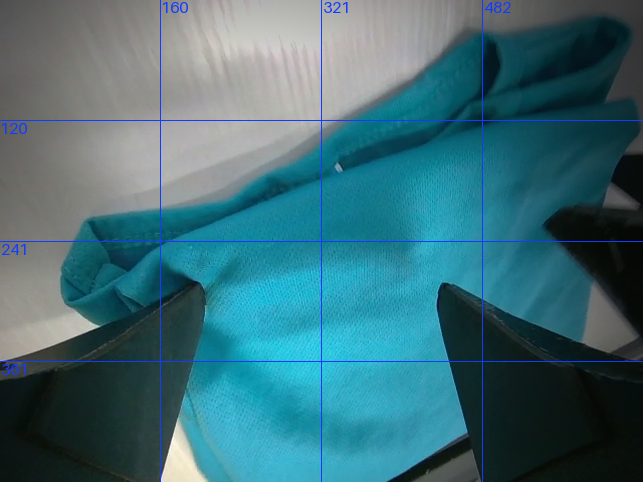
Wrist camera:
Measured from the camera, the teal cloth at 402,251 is 15.6 cm away.
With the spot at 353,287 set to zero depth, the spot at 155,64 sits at -4.3 cm.
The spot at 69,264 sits 12.8 cm from the camera.
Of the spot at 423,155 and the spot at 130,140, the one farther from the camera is the spot at 423,155.
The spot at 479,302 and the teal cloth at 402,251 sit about 4.1 cm from each other.
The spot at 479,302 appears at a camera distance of 12.2 cm.
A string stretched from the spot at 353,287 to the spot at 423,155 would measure 5.7 cm.
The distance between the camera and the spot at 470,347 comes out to 11.7 cm.
